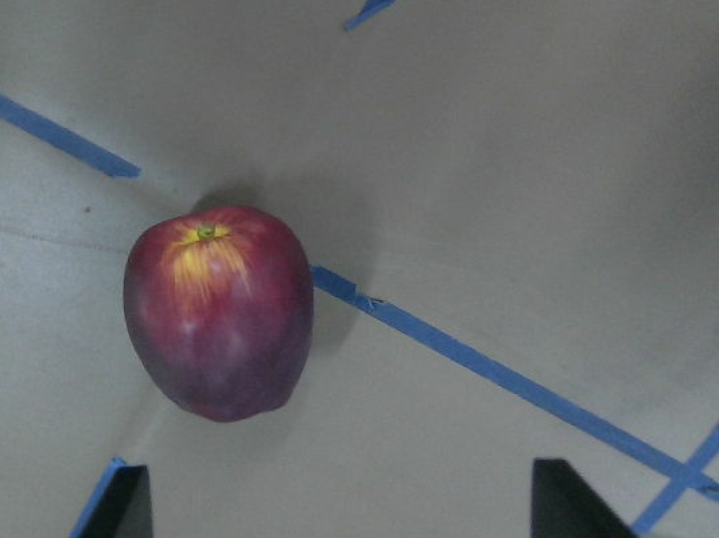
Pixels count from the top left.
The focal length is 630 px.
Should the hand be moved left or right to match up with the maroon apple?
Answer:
Left.
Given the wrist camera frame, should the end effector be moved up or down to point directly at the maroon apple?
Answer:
Up.
